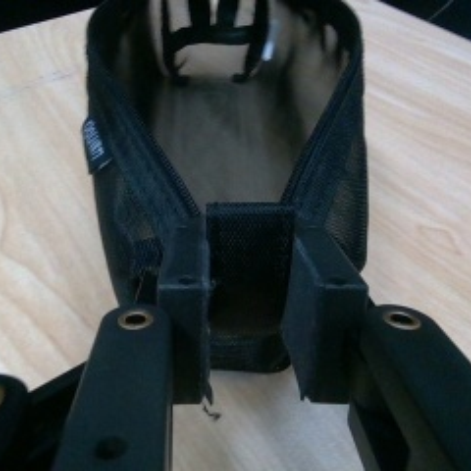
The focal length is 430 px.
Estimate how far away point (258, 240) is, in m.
0.090
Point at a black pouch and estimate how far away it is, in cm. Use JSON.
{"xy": [224, 126], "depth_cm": 24.7}
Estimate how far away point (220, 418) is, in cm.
14.2
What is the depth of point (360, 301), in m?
0.074
